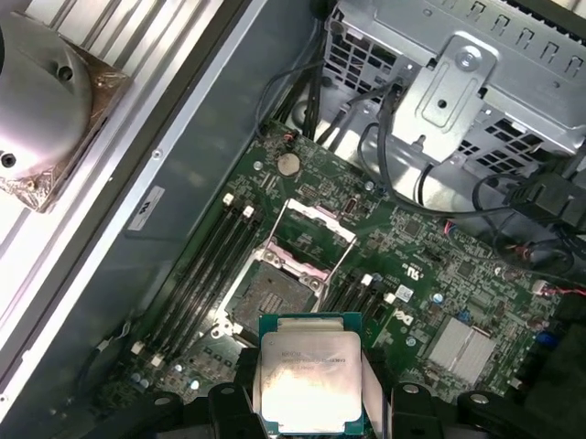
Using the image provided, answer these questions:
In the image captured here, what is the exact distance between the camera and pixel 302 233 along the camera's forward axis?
0.321 metres

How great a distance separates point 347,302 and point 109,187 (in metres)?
0.211

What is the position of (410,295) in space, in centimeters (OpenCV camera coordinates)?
(10.4, 6.3, 31.6)

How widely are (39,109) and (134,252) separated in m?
0.169

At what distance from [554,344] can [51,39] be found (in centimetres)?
51.3

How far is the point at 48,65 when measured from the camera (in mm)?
320

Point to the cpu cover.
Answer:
(311, 237)

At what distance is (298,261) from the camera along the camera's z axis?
313mm

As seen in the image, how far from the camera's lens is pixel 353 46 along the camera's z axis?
27.2 cm

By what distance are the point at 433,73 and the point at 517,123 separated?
0.068 meters

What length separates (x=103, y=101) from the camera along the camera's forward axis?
1.136 ft

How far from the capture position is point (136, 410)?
0.323 feet

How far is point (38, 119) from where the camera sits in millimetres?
300

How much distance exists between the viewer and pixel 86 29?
36.2 cm

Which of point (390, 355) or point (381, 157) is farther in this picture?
point (390, 355)

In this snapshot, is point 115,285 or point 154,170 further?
point 115,285

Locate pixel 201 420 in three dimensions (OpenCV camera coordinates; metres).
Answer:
(-0.025, 0.056, 0.103)

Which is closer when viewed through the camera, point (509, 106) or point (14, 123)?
point (509, 106)
